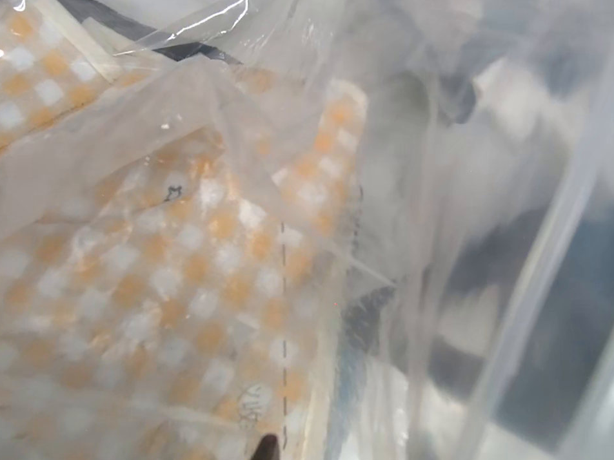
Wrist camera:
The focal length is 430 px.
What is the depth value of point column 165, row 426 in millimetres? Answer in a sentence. Relative to the camera, point column 165, row 426 sits at a depth of 205 millimetres.
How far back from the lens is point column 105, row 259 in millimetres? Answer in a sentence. Point column 105, row 259 sits 221 millimetres from the camera.
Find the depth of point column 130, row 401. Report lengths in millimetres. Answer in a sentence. Point column 130, row 401 sits 207 millimetres from the camera.
